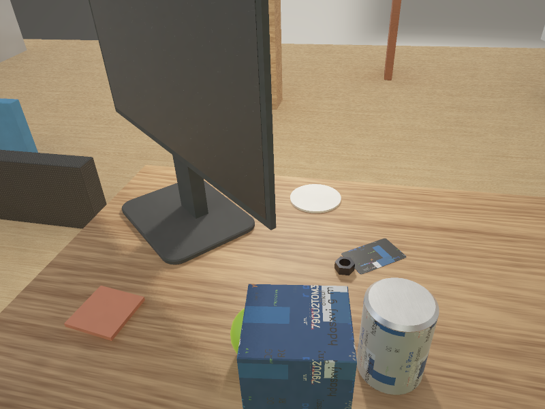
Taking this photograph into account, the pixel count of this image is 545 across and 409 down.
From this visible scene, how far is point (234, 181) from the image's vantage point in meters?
0.55

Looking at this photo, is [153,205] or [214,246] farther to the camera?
[153,205]

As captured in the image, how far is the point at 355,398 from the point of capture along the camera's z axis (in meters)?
0.46

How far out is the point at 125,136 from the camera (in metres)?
2.75

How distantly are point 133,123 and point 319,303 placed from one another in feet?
2.00

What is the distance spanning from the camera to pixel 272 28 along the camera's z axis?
2759 mm

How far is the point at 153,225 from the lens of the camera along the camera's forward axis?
0.73 metres

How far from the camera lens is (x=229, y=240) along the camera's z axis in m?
0.70

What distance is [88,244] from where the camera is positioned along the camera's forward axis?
0.70 meters

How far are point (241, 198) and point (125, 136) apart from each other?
242.1 cm

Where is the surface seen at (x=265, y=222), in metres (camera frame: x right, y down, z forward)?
(-0.009, 0.022, 0.517)

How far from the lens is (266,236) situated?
70.7 cm

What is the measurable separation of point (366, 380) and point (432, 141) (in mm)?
2311

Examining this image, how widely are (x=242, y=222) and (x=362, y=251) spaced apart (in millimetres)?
205

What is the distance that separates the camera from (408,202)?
0.78 metres

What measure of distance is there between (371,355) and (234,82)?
324 millimetres

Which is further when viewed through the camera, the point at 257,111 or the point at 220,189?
the point at 220,189

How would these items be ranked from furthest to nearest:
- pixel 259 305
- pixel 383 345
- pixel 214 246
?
pixel 214 246 > pixel 383 345 > pixel 259 305

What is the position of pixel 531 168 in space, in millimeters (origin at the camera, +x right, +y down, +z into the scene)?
(1365, -192, 2234)

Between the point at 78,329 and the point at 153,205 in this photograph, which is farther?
the point at 153,205

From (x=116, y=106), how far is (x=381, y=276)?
60.8 centimetres

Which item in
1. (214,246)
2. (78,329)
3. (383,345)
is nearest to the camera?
(383,345)

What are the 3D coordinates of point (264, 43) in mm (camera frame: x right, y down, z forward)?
(-7, -150, 395)
